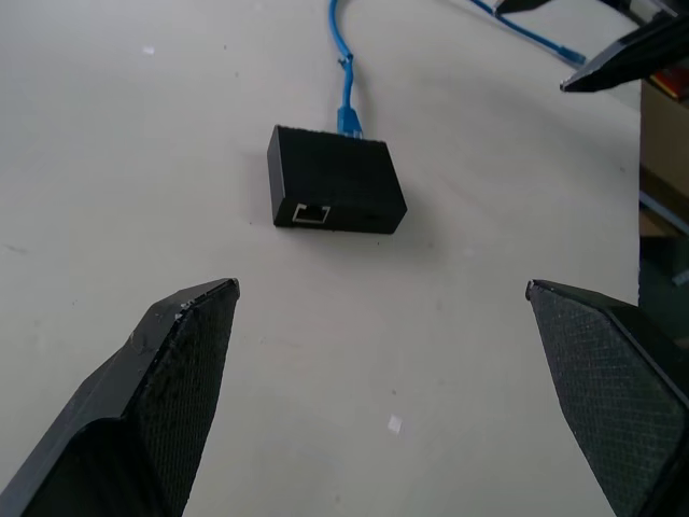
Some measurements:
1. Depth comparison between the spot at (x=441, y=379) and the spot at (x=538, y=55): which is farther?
spot at (x=538, y=55)
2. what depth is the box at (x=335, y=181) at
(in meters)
0.191
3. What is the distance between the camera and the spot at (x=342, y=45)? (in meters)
0.286
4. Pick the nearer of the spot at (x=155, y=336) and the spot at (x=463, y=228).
spot at (x=155, y=336)
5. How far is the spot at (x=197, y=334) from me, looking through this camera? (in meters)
0.076
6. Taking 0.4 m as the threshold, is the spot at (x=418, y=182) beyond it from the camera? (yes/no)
No
